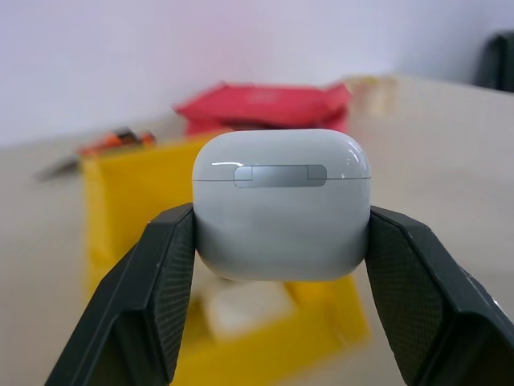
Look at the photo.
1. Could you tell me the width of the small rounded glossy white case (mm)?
51 mm
